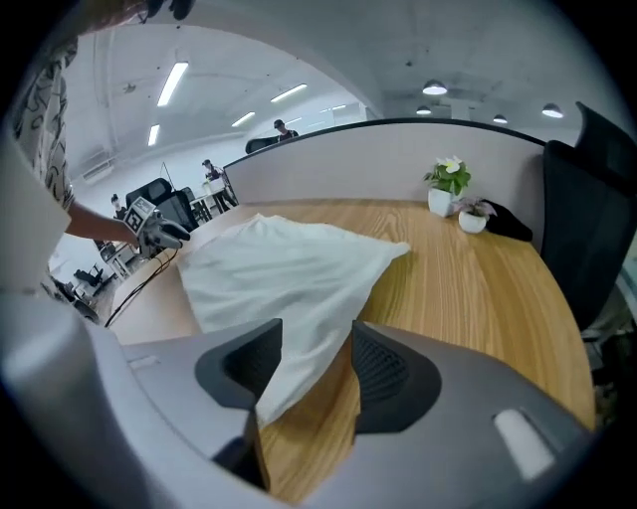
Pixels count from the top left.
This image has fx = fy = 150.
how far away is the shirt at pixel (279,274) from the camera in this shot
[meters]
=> Depth: 0.234 m.
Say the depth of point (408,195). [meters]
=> It's about 0.419 m away.
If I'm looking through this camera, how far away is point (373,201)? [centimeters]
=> I'd say 46.3 cm.
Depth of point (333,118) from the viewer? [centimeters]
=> 380.5 cm.
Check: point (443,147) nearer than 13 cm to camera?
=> no
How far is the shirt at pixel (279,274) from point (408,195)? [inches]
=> 17.5 in or so.
